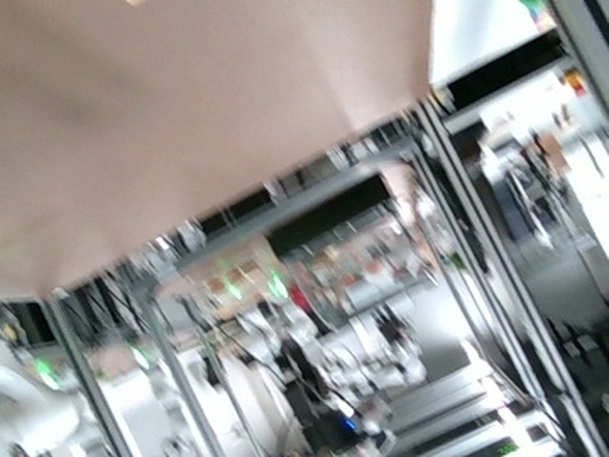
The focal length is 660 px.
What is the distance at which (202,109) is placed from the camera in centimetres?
116.0

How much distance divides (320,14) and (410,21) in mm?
257

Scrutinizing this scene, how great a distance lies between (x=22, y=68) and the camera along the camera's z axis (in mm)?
804

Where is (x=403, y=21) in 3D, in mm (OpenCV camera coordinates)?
(179, -368, 1205)

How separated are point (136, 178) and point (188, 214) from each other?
437mm

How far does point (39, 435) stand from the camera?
114.8cm

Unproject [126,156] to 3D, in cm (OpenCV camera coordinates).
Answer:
(-31.6, -12.5, 120.3)

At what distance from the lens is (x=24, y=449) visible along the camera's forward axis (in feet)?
3.643

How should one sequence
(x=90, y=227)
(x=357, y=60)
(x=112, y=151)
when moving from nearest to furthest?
(x=112, y=151) < (x=357, y=60) < (x=90, y=227)

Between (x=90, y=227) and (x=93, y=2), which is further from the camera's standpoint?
(x=90, y=227)

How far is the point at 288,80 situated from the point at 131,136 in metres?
0.296

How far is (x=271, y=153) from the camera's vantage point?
1591 mm

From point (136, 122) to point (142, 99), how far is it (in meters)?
0.083

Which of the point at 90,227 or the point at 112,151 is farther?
the point at 90,227

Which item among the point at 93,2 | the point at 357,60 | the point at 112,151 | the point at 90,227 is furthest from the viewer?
the point at 90,227

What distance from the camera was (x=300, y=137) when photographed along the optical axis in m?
1.589

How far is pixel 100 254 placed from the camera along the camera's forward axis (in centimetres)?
174.0

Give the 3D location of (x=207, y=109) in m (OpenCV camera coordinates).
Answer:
(-0.167, -0.203, 1.172)

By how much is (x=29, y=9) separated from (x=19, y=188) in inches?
18.46

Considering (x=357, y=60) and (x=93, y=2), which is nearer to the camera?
(x=93, y=2)

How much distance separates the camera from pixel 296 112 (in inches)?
55.53

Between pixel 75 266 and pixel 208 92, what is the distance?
32.48 inches

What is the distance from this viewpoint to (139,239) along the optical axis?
1774 mm
